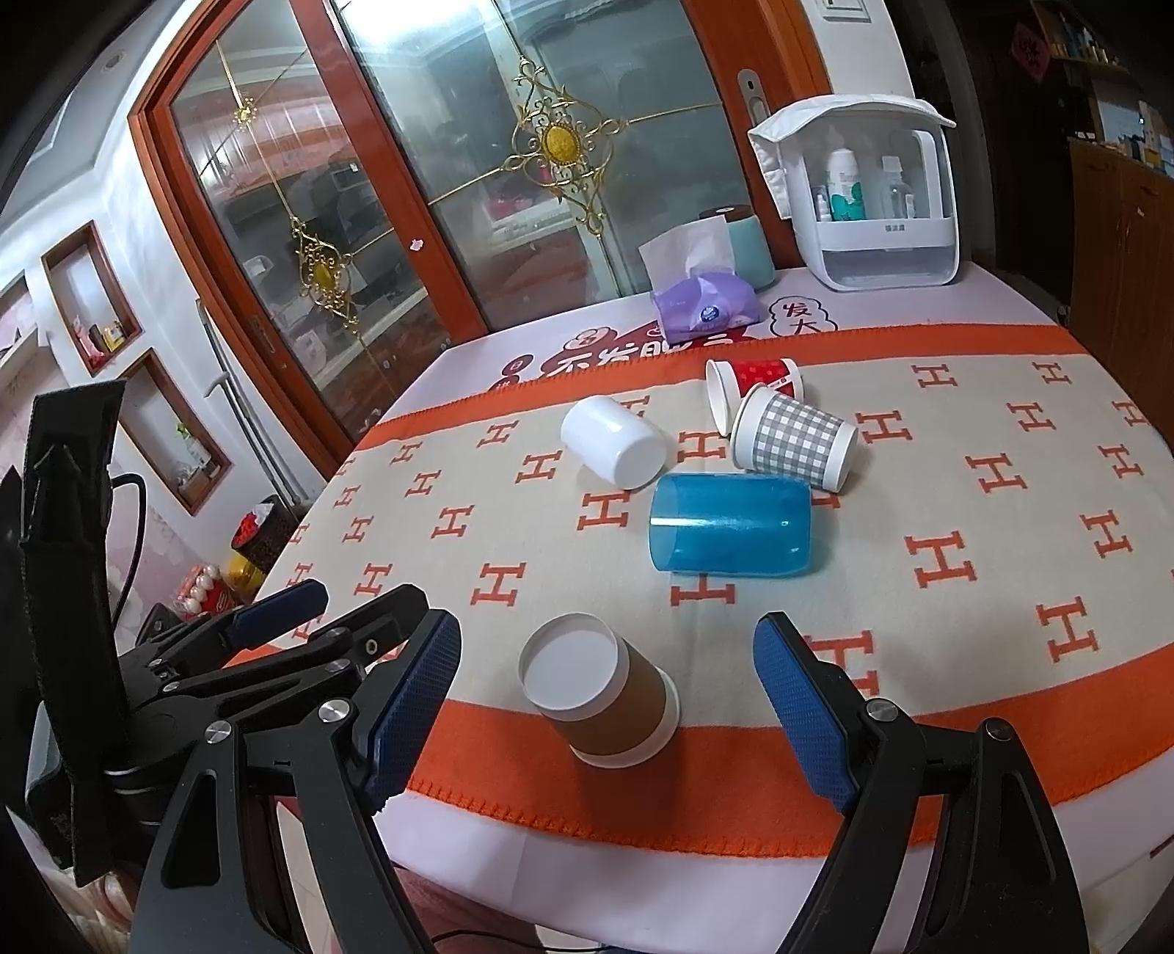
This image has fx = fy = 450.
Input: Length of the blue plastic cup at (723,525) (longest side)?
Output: 10.4 cm
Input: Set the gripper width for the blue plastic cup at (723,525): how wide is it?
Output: 6.8 cm
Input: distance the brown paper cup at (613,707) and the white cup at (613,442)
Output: 23.8 cm
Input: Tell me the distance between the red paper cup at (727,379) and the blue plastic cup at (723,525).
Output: 15.8 cm
